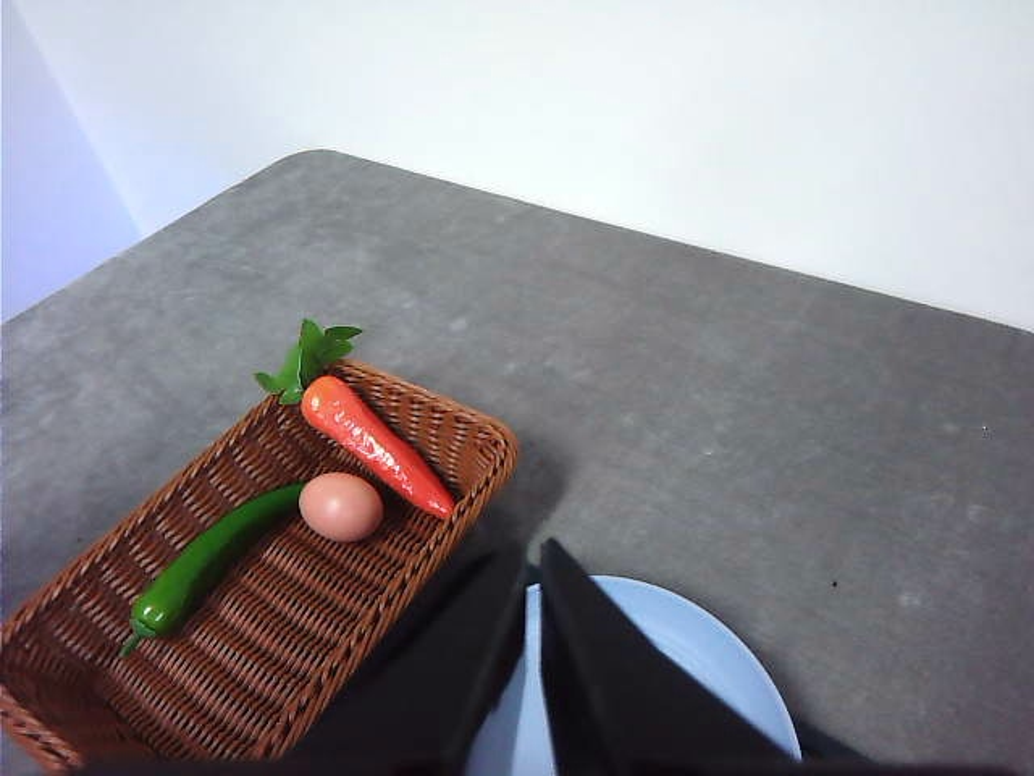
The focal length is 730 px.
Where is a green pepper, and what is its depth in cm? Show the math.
Location: (163, 607)
Edges: (188, 545), (220, 577)
Apparent size = sqrt((220 - 188)^2 + (577 - 545)^2) = 45 px
True size ≈ 2.8 cm
Distance from the camera = focal length * true size / apparent size = 730 * 2.8 / 45 = 45.4 cm
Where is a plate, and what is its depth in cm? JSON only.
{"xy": [695, 626], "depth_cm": 40.5}
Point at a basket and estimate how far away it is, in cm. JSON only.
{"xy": [235, 687], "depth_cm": 42.1}
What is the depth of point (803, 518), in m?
0.479
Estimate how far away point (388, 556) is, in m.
0.477
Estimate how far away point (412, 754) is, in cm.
6.5
